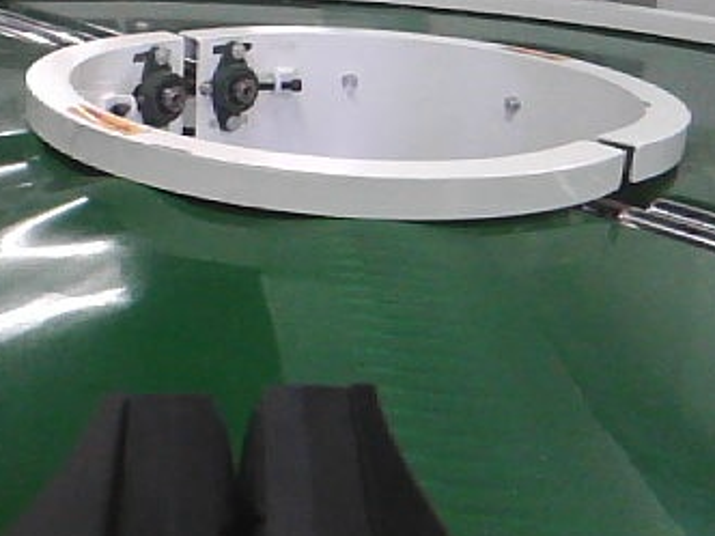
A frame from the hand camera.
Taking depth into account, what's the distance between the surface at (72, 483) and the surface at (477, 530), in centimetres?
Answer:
33.8 centimetres
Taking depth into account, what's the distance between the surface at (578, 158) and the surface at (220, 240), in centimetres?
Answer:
28.5 centimetres
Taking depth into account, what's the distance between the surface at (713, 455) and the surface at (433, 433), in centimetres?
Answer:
12.2 centimetres
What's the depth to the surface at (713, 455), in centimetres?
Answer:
49.4 centimetres
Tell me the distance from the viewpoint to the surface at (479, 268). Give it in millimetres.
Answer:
675 millimetres
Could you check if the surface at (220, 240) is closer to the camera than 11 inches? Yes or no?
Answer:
No
